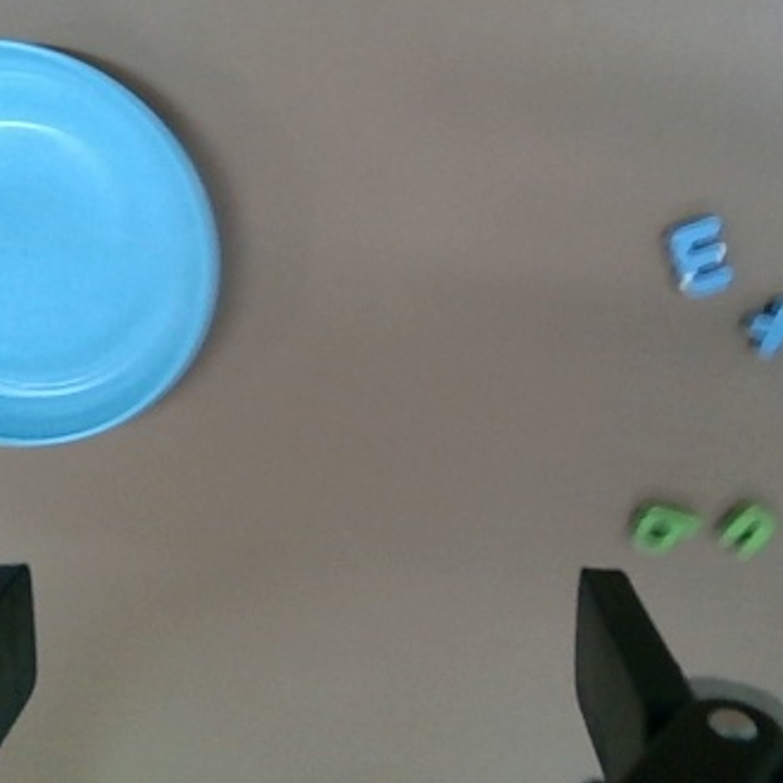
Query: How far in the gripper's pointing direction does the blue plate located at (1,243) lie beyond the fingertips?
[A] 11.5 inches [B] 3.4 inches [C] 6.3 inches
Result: A
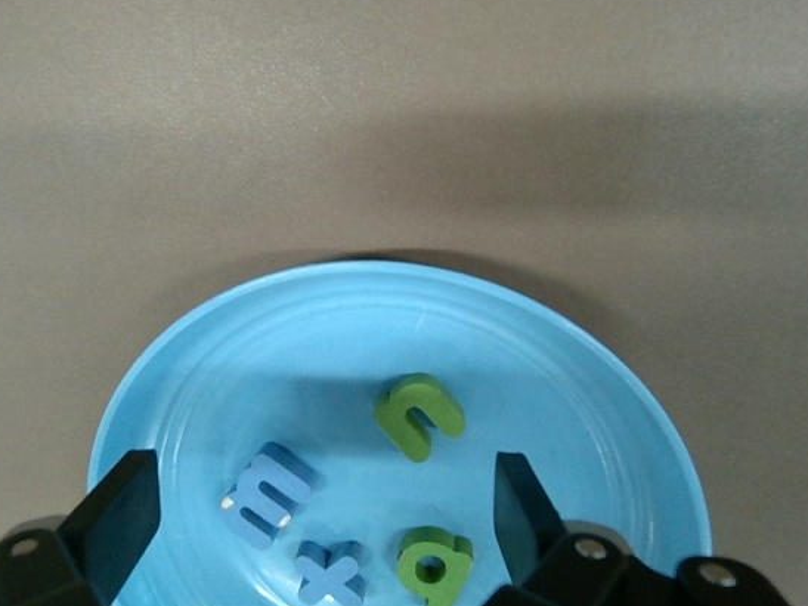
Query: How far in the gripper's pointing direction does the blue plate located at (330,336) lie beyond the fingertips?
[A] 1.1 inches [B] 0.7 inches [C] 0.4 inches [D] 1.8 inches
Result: A
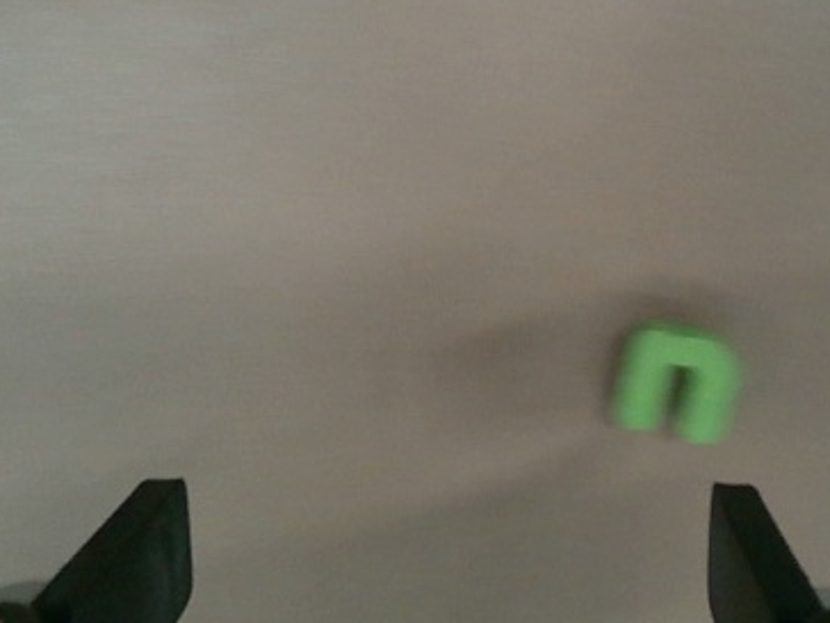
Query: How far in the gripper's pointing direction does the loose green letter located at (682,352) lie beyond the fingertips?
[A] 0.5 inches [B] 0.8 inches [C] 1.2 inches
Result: C
